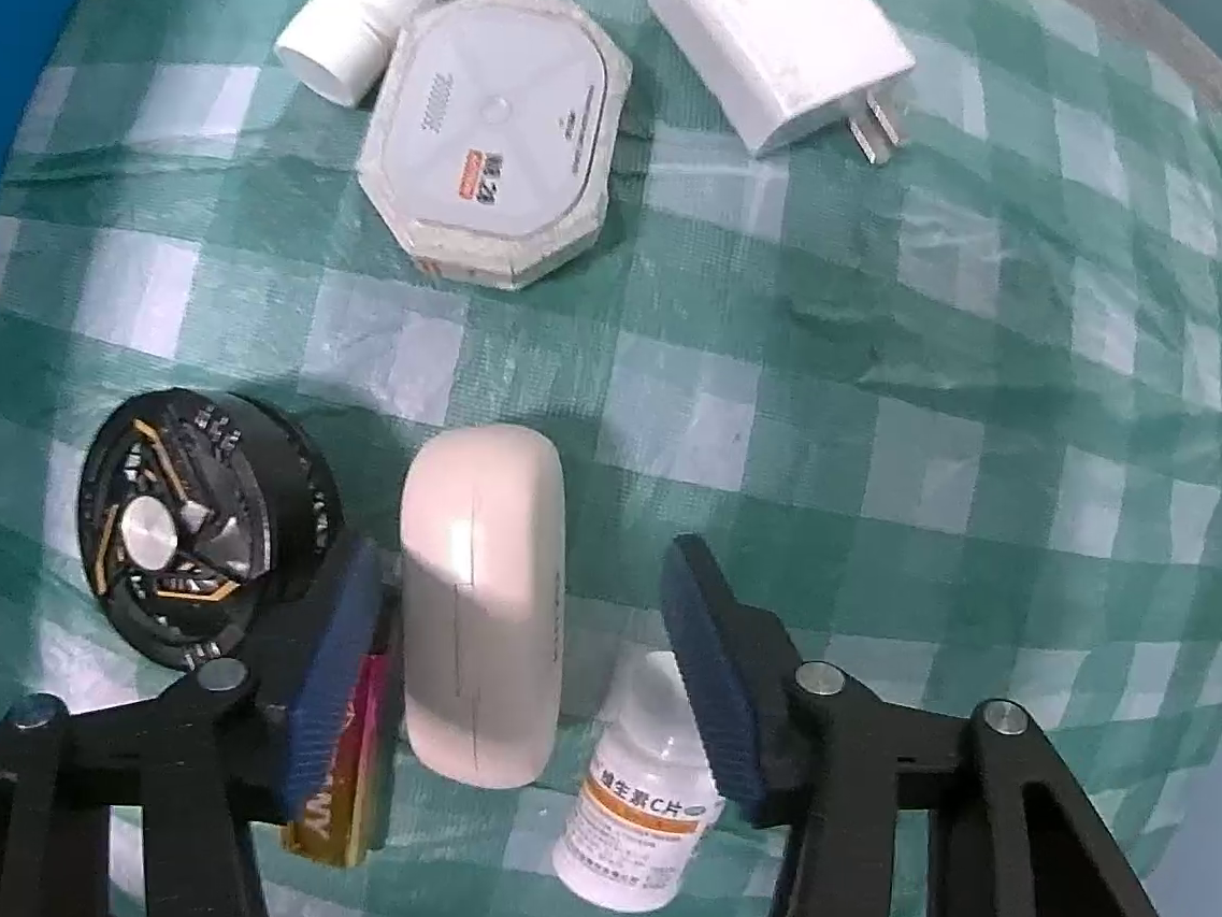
<question>I need the actual distance from the white oval case at (482, 602) to the black round disc at (191, 527), not the on-screen one. Give it in cm.</question>
<answer>~5.7 centimetres</answer>
<question>I need the actual distance from the white pill bottle at (637, 806) to the white octagonal box at (498, 128), not the on-screen one. Give it in cm.</question>
<answer>~14.3 centimetres</answer>
<question>I need the actual distance from the white charger plug at (777, 26) to the green checked cloth at (868, 386), not the on-screen one. Give it in cm.</question>
<answer>~8.9 centimetres</answer>
<question>Tell me how far into the scene the white charger plug sits, measured from the camera. Give it in cm.</question>
<answer>~12.6 centimetres</answer>
<question>the white oval case, width
Give it in cm.</question>
<answer>~2.9 centimetres</answer>
